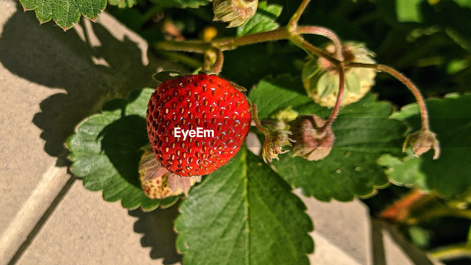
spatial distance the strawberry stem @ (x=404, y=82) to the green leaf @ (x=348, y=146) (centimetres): 2.8
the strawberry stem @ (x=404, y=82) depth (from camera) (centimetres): 11.0
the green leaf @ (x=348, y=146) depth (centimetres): 13.0
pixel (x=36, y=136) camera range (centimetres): 12.0
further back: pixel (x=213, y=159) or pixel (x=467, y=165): pixel (x=467, y=165)
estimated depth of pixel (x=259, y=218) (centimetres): 13.2
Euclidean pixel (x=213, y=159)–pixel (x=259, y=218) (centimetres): 3.3
